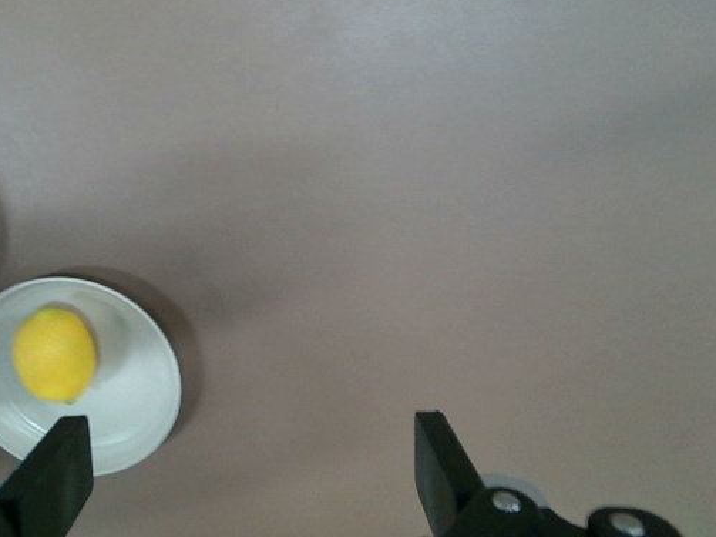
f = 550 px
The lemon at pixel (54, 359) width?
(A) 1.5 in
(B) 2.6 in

(B)

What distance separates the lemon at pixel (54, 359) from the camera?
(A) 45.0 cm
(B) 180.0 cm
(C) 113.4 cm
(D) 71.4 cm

(A)

